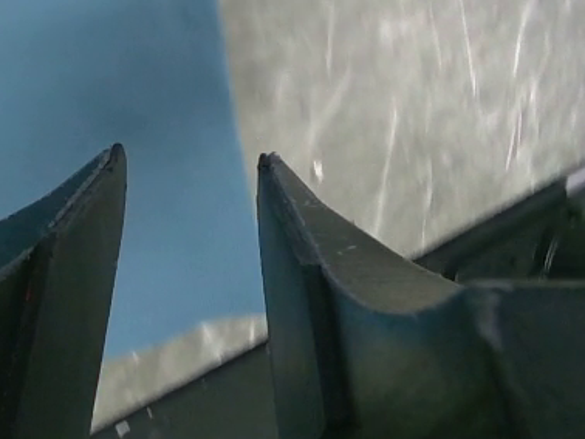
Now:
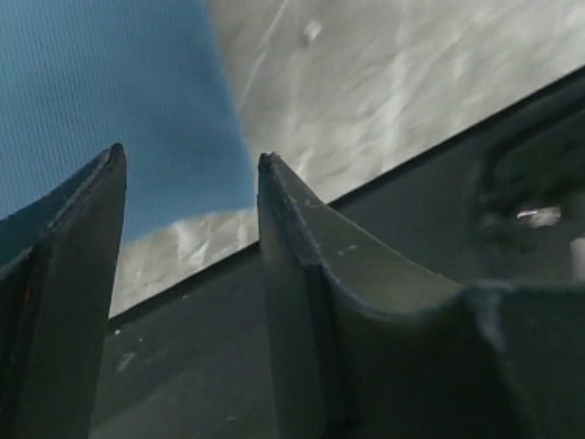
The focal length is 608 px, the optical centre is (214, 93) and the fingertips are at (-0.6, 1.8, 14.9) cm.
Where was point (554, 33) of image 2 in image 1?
[502, 167]
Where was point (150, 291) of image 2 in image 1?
[179, 381]
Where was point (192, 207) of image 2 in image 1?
[209, 308]
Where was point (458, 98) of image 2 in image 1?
[426, 219]
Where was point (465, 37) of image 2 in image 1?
[434, 172]
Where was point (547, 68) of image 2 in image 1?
[495, 196]
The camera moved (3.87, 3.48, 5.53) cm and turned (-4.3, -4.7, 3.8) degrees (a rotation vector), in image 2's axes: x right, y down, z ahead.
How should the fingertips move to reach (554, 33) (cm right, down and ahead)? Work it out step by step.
Match in image 1: (502, 167)
Lens distortion: small
Corrected for the turn = (502, 167) rotated by (4.3, 4.7, -3.8) degrees = (567, 102)
Parallax in y = 102 - 33 = 69 px
Pixels from centre = 102 - 93 = 9 px
Depth = (focal length · move down - pixels from centre · move ahead) / parallax = (608 · 3.48 - 9 · 5.53) / 69 = (2115.84 - 49.77) / 69 = 2066.07 / 69 = 29.9 cm
Right of the camera ≈ 16.9 cm
Down from the camera ≈ -3.0 cm
From the fingertips = (right, down, depth) - fingertips = (16.9, -3.0, 29.9) - (-0.6, 1.8, 14.9) = (17.5, -4.8, 15.0) cm
Would the fingertips close on that exact spot? no
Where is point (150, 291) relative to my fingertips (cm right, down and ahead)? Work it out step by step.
Match in image 1: (179, 381)
Lens distortion: small
Corrected for the turn = (179, 381) rotated by (4.3, 4.7, -3.8) degrees = (246, 327)
Parallax in x = 246 - 150 = 96 px
Pixels from centre = 246 - 214 = 32 px
Depth = (focal length · move right - pixels from centre · move ahead) / parallax = (608 · 3.87 - 32 · 5.53) / 96 = (2352.96 - 176.96) / 96 = 2176 / 96 = 22.7 cm
Right of the camera = (x - centre x) · depth / focal length = (150 - 214) · 22.7 / 608 = -2.4 cm
Down from the camera = (y - centre y) · depth / focal length = (291 - 93) · 22.7 / 608 = 7.4 cm
From the fingertips = (right, down, depth) - fingertips = (-2.4, 7.4, 22.7) - (-0.6, 1.8, 14.9) = (-1.8, 5.6, 7.8) cm
Would the fingertips close on that exact spot? no
